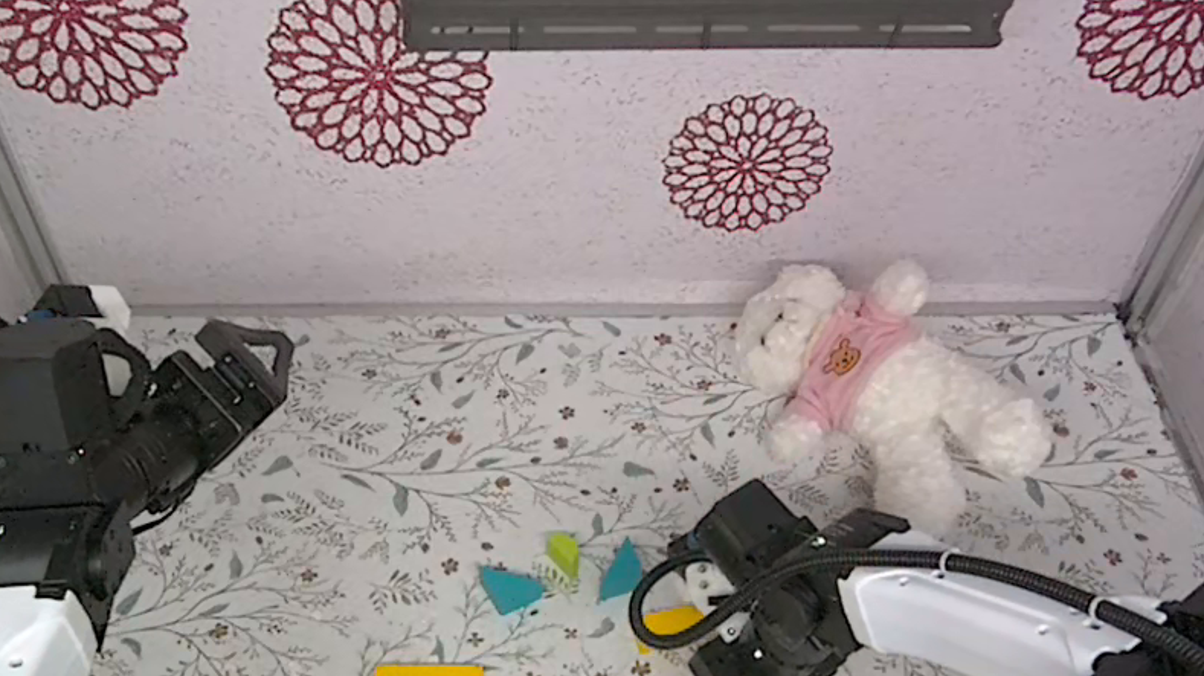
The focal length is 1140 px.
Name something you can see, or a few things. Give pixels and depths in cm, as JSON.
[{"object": "teal triangle block", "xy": [513, 592], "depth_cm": 102.2}]
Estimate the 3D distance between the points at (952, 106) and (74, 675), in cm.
93.4
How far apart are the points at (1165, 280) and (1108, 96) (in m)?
0.242
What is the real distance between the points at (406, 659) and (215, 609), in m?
0.182
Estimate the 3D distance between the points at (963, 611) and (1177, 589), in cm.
55.7
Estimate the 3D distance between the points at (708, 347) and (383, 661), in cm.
48.3
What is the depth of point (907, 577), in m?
0.634
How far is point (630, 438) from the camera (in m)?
1.135
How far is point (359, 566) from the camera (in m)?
1.039
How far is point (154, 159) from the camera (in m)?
1.125
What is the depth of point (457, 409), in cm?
115.5
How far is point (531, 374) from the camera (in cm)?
118.9
